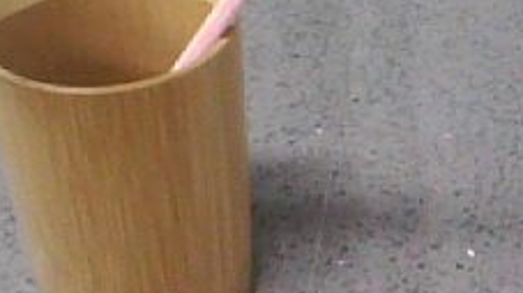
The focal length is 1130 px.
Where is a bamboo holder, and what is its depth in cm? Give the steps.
Pixel: (125, 155)
Edge pixels: (11, 187), (243, 121)
Size in pixels = sqrt((243 - 11)^2 + (187 - 121)^2) = 241 px
Physical size: about 7.6 cm
Depth = focal length * physical size / size in pixels = 1130 * 7.6 / 241 = 35.6 cm
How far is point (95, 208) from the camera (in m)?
0.358
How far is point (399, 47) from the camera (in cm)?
57.3
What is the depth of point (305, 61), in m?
0.559
